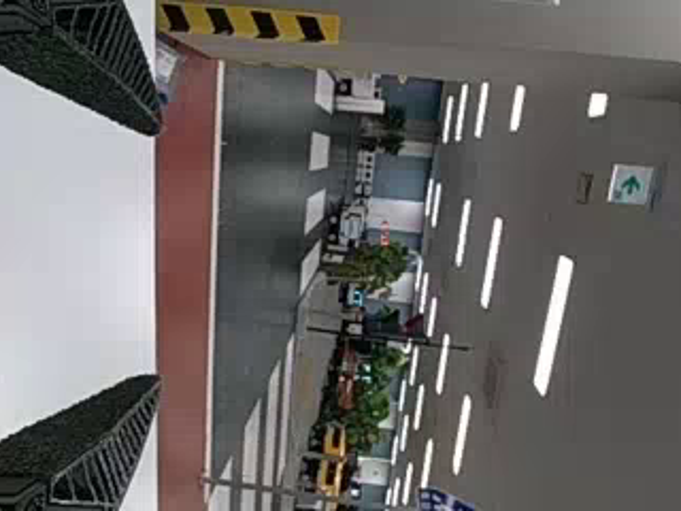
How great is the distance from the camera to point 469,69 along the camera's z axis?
219.5 cm

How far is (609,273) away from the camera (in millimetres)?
3195

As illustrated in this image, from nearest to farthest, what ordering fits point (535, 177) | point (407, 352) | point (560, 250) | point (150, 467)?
point (150, 467)
point (560, 250)
point (535, 177)
point (407, 352)

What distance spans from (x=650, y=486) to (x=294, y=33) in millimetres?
2956

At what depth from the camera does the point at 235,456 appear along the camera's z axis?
4.206 metres

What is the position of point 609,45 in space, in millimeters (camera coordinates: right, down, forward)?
(1031, -804, 1730)

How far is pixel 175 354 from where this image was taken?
9.106ft

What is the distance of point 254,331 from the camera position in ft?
14.578

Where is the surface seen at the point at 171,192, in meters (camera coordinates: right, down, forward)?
(-0.889, -0.331, 2.433)

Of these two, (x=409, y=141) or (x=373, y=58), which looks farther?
(x=409, y=141)

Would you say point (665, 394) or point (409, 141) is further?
point (409, 141)

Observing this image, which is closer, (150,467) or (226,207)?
(150,467)

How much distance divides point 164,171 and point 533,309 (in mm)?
3801

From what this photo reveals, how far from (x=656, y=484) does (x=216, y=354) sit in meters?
2.878

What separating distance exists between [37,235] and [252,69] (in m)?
3.534

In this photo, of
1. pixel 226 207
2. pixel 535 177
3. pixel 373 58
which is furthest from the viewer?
pixel 535 177

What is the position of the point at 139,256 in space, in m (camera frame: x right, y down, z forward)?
(-0.204, 0.001, 0.470)

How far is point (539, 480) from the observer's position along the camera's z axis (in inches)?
156.35

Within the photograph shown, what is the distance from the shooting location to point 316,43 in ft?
6.533

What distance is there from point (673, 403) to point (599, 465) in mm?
916

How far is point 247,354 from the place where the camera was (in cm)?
430.7

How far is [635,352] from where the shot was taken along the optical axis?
2783 mm

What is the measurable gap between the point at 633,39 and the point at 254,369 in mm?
3991
